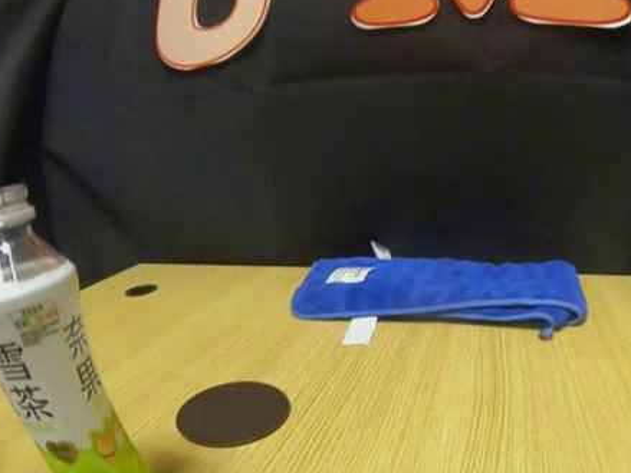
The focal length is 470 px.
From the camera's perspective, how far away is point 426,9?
1.924 ft

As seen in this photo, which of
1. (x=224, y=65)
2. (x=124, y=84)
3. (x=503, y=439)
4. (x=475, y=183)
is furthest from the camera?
(x=124, y=84)

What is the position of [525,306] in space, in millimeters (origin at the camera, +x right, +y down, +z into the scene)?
(238, 90, 482)

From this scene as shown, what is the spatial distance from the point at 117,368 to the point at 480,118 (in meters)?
0.586

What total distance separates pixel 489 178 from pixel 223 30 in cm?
53.5

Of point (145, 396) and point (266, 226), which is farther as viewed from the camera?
point (266, 226)

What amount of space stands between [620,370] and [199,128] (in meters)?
0.746

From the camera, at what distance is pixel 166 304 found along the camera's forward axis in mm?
688

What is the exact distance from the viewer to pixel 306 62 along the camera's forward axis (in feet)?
2.218

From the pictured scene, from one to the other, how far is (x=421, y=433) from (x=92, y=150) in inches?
35.21

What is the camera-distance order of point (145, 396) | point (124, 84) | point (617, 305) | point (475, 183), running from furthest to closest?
point (124, 84), point (475, 183), point (617, 305), point (145, 396)

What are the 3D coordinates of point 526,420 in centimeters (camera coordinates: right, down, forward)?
(15.4, 15.8, 29.5)

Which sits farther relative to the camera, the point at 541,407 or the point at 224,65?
the point at 224,65

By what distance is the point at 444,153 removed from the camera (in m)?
0.632

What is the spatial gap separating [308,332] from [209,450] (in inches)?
9.19

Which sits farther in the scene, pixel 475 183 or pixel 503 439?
pixel 475 183

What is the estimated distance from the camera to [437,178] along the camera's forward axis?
64.5 centimetres

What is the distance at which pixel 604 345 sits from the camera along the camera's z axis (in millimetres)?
392

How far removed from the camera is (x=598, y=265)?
0.580 m

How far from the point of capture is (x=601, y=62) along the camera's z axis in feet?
1.662

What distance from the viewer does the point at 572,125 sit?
0.549m

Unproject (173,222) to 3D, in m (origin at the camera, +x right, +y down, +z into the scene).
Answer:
(-0.273, -0.037, 0.848)

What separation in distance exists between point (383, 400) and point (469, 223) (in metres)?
0.377
